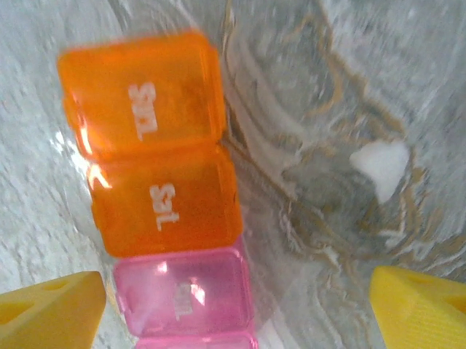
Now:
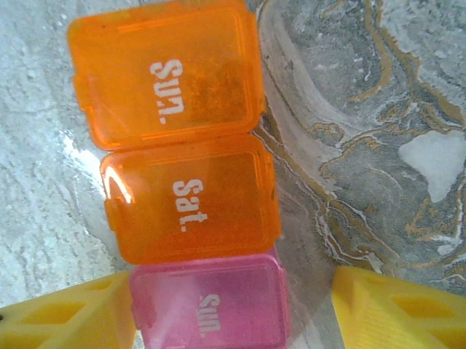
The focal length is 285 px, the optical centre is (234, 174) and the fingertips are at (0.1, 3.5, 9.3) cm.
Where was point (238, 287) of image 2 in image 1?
[207, 276]
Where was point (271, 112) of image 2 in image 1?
[238, 124]
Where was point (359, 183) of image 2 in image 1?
[316, 186]
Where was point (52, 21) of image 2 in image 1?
[42, 43]
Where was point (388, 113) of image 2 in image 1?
[340, 125]
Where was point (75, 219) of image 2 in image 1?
[65, 218]
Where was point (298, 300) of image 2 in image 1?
[266, 289]
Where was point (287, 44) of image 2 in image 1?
[251, 66]
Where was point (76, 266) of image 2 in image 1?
[66, 261]
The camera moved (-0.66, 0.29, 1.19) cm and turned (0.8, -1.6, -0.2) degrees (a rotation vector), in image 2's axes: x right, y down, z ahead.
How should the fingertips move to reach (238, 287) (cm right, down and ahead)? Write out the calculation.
In image 1: (207, 276)
Lens distortion: small
Corrected for the turn = (207, 276) rotated by (-0.8, 1.6, 0.2) degrees = (215, 280)
Parallax in x = 215 - 238 = -23 px
Pixels from centre = 215 - 234 = -19 px
Depth = (focal length · move right - pixels from centre · move ahead) / parallax = (285 · (-0.66) - (-19) · 1.19) / (-23) = (-188.1 - (-22.61)) / (-23) = -165.49 / (-23) = 7.2 cm
Right of the camera = (x - centre x) · depth / focal length = (238 - 234) · 7.2 / 285 = 0.1 cm
Down from the camera = (y - centre y) · depth / focal length = (287 - 174) · 7.2 / 285 = 2.9 cm
From the fingertips = (right, down, depth) - fingertips = (0.1, 2.9, 7.2) - (0.1, 3.5, 9.3) = (0.0, -0.6, -2.1) cm
Between the fingers? maybe
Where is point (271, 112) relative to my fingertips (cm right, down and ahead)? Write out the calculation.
In image 1: (238, 124)
Lens distortion: small
Corrected for the turn = (238, 124) rotated by (-0.8, 1.6, 0.2) degrees = (246, 128)
Parallax in x = 246 - 271 = -25 px
Pixels from centre = 246 - 234 = 12 px
Depth = (focal length · move right - pixels from centre · move ahead) / parallax = (285 · (-0.66) - 12 · 1.19) / (-25) = (-188.1 - 14.28) / (-25) = -202.38 / (-25) = 8.1 cm
Right of the camera = (x - centre x) · depth / focal length = (271 - 234) · 8.1 / 285 = 1.1 cm
Down from the camera = (y - centre y) · depth / focal length = (112 - 174) · 8.1 / 285 = -1.8 cm
From the fingertips = (right, down, depth) - fingertips = (1.1, -1.8, 8.1) - (0.1, 3.5, 9.3) = (1.0, -5.3, -1.2) cm
Between the fingers? no
